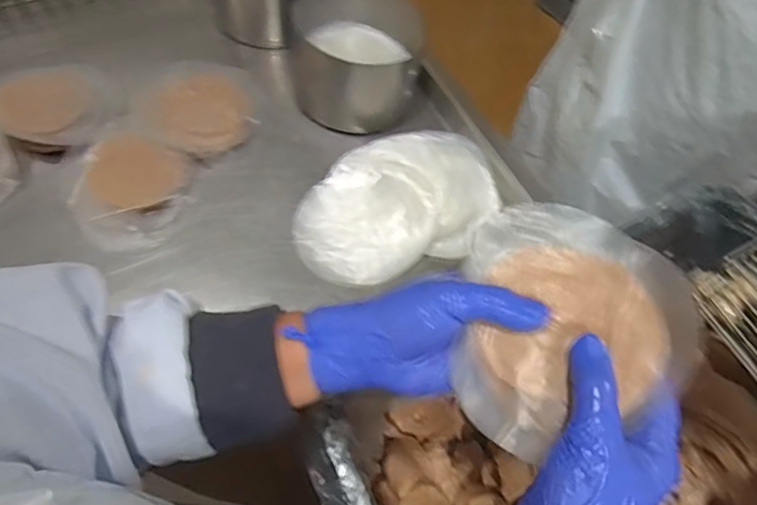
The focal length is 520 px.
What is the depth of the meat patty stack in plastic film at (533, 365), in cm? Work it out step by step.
Opposite edges: (535, 202), (535, 465)
Physical size ≈ 14.9 cm
Size in pixels = 465 − 202 = 263 px
Depth = focal length × physical size / size in pixels = 520 × 14.9 / 263 = 29.5 cm
